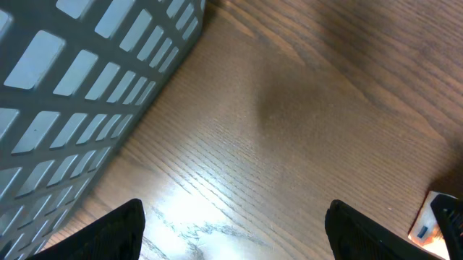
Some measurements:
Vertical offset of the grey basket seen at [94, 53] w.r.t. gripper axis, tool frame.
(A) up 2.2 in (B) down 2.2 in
(A) up 2.2 in
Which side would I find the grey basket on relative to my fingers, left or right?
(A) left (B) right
(A) left
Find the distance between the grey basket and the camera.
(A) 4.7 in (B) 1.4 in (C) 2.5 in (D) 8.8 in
(A) 4.7 in
